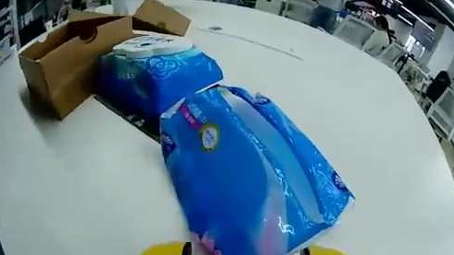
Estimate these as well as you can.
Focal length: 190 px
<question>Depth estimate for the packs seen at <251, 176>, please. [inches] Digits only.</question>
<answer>4.1</answer>
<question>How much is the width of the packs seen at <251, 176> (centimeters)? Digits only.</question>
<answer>9.9</answer>
